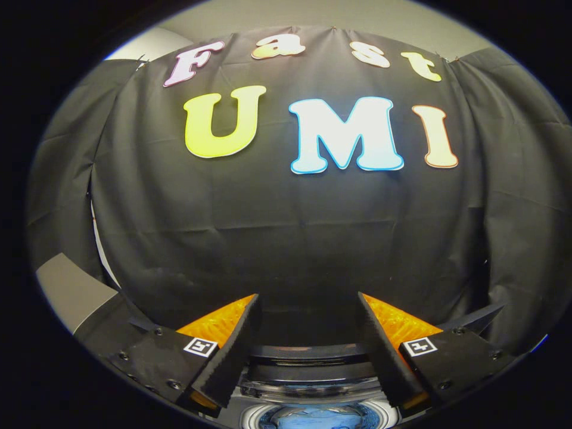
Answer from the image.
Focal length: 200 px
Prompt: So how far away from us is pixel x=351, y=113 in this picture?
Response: Approx. 20.3 in

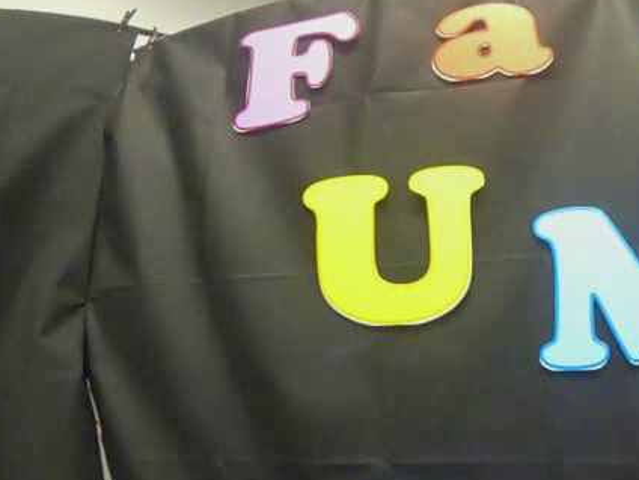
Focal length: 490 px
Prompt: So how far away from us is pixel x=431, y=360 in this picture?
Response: Approx. 31.3 in

